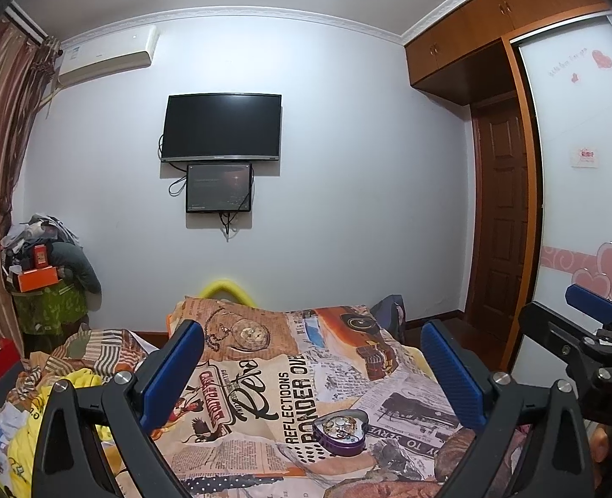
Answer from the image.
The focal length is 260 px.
How far is pixel <133, 351> from me, looking through this camera in m?
Approximately 0.85 m.
Between pixel <496, 364> and pixel <309, 412>, which is nearer the lens?
Pixel <309, 412>.
How far back from the lens is pixel <164, 263> in m?
Approximately 1.46 m.
the depth at pixel <105, 263> in m?
Approximately 1.34 m.
Say the depth of pixel <472, 205>. Answer in m.
Approximately 1.96 m.
Give the 3D distance separating pixel <105, 263> and pixel <309, 412>. Answer in m.
Approximately 1.61 m.
